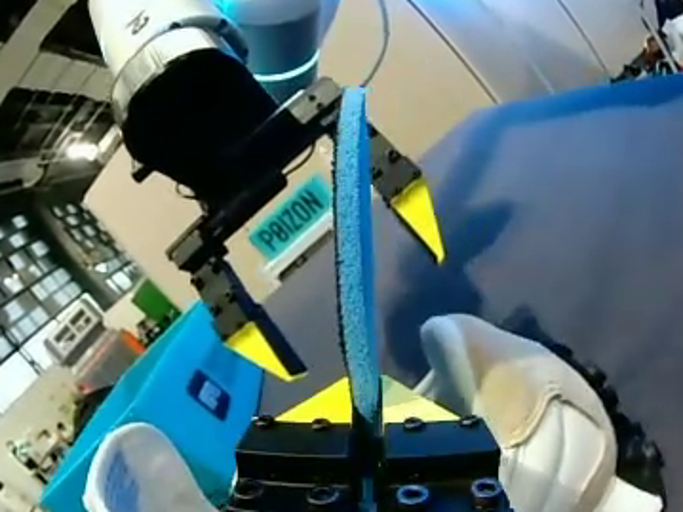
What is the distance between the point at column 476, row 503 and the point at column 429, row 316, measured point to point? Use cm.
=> That's roughly 31.3 cm.
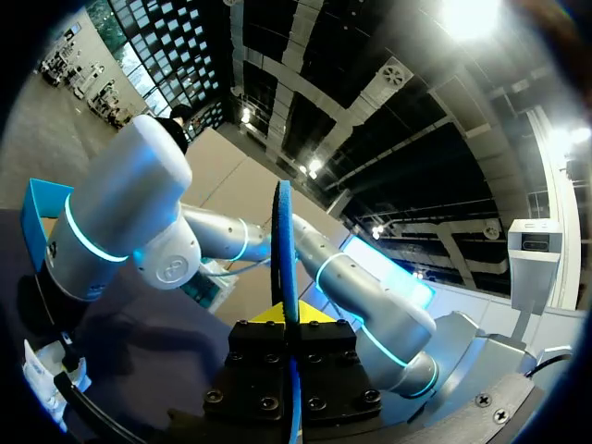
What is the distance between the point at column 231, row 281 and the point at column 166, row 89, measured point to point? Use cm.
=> That's roughly 818.8 cm.
